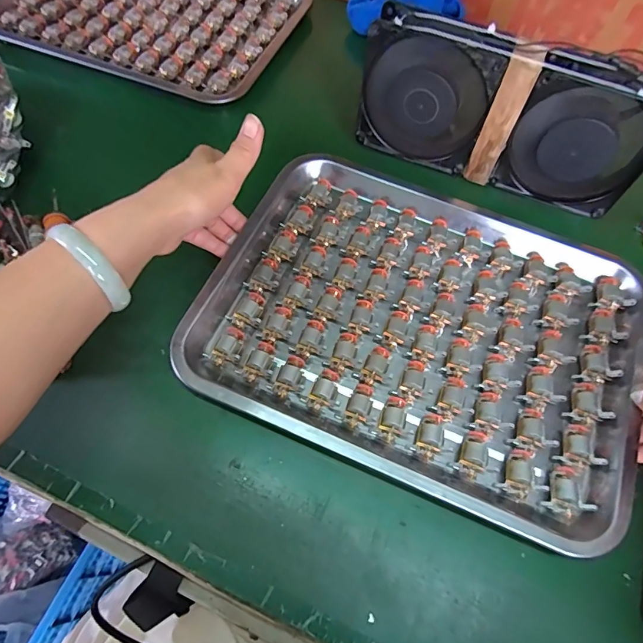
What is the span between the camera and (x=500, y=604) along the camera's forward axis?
0.27 metres

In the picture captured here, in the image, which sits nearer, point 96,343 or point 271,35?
point 96,343

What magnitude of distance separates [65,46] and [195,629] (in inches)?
25.30

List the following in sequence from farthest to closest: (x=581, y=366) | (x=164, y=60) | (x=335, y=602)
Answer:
(x=164, y=60), (x=581, y=366), (x=335, y=602)

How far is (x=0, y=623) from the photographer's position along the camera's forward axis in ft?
2.34

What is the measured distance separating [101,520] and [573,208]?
0.51m

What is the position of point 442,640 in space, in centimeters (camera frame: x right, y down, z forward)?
(7.6, 20.1, 25.8)

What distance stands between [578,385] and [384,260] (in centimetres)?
18.9

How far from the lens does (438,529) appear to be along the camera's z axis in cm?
29.0

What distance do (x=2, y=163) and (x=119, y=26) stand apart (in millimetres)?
259

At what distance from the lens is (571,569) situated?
0.905ft

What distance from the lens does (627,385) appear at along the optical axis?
1.075 feet

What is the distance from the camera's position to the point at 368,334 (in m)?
0.36

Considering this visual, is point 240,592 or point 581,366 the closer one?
point 240,592

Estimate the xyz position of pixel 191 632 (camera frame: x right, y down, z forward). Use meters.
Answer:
(-0.117, 0.282, 0.382)

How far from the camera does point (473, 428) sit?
0.31 meters

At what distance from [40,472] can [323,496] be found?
0.655ft

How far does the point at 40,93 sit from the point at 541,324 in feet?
1.90

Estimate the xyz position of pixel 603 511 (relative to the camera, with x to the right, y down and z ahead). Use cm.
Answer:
(19.4, 13.1, 28.2)

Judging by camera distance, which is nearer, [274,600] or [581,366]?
[274,600]

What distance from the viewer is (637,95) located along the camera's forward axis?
1.113 feet

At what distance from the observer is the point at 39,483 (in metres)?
0.30

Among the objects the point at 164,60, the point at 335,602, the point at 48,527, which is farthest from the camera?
the point at 48,527
